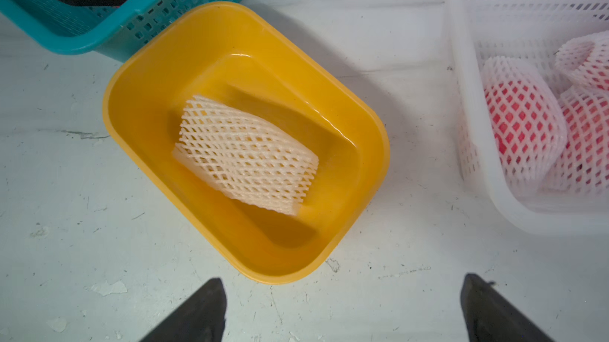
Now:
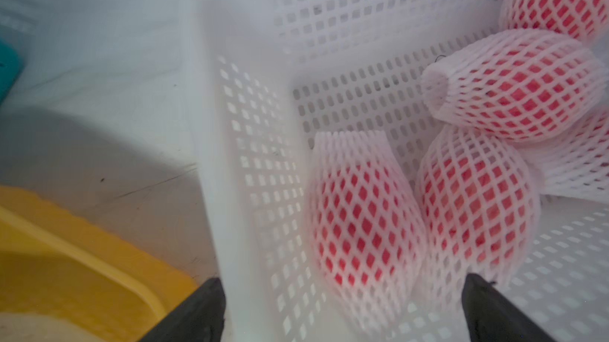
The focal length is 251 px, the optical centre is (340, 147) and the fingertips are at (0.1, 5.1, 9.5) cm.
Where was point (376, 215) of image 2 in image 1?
[529, 110]
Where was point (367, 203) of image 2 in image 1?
[524, 102]
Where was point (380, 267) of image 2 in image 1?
[528, 142]
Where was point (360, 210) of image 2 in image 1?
[518, 106]
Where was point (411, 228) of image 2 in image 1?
[555, 125]
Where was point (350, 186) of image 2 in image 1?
[512, 91]
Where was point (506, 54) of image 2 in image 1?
out of view
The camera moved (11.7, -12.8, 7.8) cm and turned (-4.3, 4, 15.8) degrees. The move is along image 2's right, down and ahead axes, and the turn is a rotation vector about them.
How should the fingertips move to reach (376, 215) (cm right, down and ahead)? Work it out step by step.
In image 1: (529, 110)
Lens distortion: small
Corrected for the turn = (529, 110) rotated by (4.3, -4, -15.8) degrees = (488, 46)
Disparity in y = 46 - 215 = -169 px
Pixels from centre = 46 - 147 = -101 px
Depth = (focal length × move down - pixels from centre × move ahead) / disparity = (251 × (-12.8) - (-101) × 7.8) / (-169) = (-3212.8 - (-787.8)) / (-169) = -2425 / (-169) = 14.3 cm
Right of the camera ≈ 2.0 cm
Down from the camera ≈ 3.6 cm
From the fingertips = (right, down, depth) - fingertips = (2.0, 3.6, 14.3) - (0.1, 5.1, 9.5) = (1.9, -1.5, 4.8) cm
Would closing now pinch that exact spot? no
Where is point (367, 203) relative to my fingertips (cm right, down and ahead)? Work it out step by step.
In image 1: (524, 102)
Lens distortion: small
Corrected for the turn = (524, 102) rotated by (4.3, -4, -15.8) degrees = (481, 40)
Disparity in y = 40 - 203 = -163 px
Pixels from centre = 40 - 147 = -107 px
Depth = (focal length × move down - pixels from centre × move ahead) / disparity = (251 × (-12.8) - (-107) × 7.8) / (-163) = (-3212.8 - (-834.6)) / (-163) = -2378.2 / (-163) = 14.6 cm
Right of the camera ≈ 1.6 cm
Down from the camera ≈ 3.0 cm
From the fingertips = (right, down, depth) - fingertips = (1.6, 3.0, 14.6) - (0.1, 5.1, 9.5) = (1.5, -2.1, 5.1) cm
Would closing now pinch that exact spot? no
